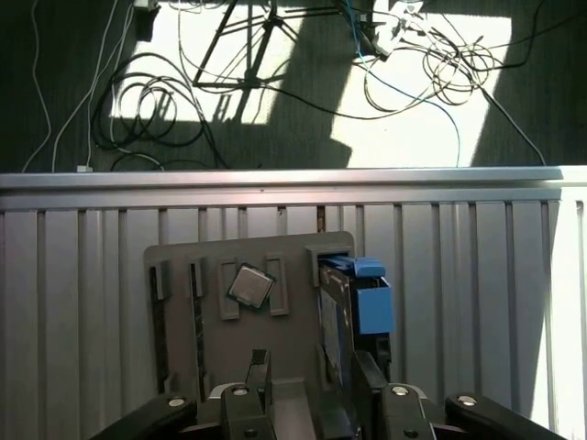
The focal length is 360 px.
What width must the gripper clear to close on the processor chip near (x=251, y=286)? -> about 1.3 in
